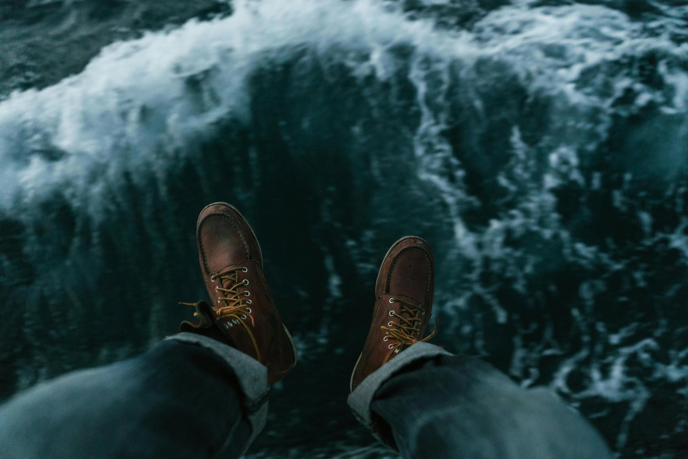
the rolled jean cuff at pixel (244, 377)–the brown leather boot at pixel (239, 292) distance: 213 millimetres
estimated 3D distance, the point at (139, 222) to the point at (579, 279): 741 millimetres
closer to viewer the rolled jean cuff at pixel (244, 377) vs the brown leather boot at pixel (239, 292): the rolled jean cuff
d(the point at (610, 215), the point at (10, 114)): 1042 millimetres
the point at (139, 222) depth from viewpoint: 823 millimetres
